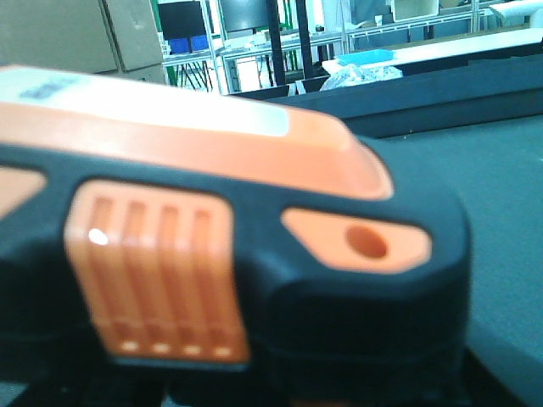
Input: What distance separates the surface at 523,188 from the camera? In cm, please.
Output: About 42.1 cm.
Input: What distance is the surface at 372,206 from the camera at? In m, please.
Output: Depth: 0.065 m.
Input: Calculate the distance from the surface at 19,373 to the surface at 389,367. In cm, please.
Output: It's about 5.7 cm.
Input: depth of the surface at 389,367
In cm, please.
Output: I'd say 6.1 cm.
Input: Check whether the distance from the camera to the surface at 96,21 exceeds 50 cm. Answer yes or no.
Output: Yes
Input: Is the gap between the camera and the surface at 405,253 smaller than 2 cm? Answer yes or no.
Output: No
